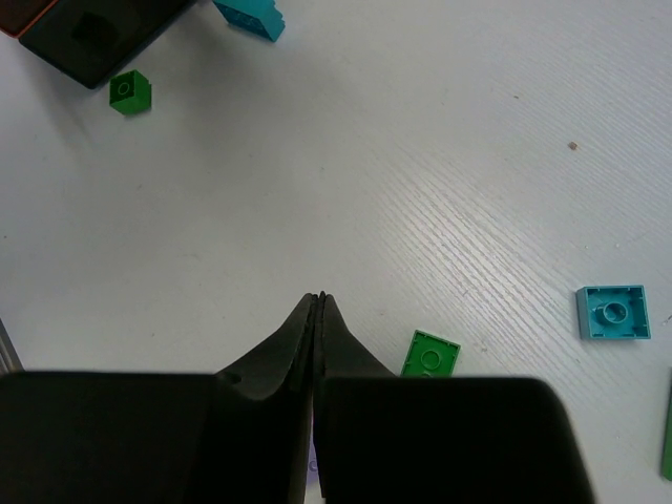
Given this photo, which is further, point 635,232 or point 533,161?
point 533,161

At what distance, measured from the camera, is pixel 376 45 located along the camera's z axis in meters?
0.35

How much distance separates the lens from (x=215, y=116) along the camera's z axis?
1.275 ft

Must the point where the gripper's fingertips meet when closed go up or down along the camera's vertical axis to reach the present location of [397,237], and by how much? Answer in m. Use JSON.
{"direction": "up", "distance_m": 0.032}

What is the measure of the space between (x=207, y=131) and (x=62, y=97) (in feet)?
0.69

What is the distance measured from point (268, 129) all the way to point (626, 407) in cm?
33.9

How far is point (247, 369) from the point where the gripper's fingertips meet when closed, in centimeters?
7.0

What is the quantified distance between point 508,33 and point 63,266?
0.46 metres

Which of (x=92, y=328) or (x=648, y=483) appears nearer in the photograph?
(x=648, y=483)

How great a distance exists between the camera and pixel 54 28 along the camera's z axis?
37.3 cm

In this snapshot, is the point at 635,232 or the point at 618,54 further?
the point at 618,54

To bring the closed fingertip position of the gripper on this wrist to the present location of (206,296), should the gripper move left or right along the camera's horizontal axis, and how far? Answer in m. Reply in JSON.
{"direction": "left", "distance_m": 0.105}

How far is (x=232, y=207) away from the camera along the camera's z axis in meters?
0.36

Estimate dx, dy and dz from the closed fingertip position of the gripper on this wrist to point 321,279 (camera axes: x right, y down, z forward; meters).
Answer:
(-0.005, 0.000, 0.176)

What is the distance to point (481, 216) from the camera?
0.981 ft

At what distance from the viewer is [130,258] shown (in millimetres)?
385

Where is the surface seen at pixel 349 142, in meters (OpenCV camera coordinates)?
(0.011, -0.097, 0.342)

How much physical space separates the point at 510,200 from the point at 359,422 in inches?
11.70

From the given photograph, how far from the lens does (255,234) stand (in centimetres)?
35.1

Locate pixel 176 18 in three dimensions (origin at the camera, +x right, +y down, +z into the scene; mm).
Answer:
(-168, -253, 429)

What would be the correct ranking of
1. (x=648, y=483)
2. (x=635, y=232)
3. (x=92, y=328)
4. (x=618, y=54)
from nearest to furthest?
1. (x=648, y=483)
2. (x=635, y=232)
3. (x=618, y=54)
4. (x=92, y=328)

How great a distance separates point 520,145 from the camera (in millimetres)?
301

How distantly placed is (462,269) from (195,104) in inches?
11.65

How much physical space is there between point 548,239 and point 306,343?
0.24 metres

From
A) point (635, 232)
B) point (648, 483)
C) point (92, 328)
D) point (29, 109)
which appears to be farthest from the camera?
point (29, 109)

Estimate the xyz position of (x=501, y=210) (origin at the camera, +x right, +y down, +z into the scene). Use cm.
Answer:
(11.9, -3.4, 29.6)

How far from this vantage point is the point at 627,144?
0.28m
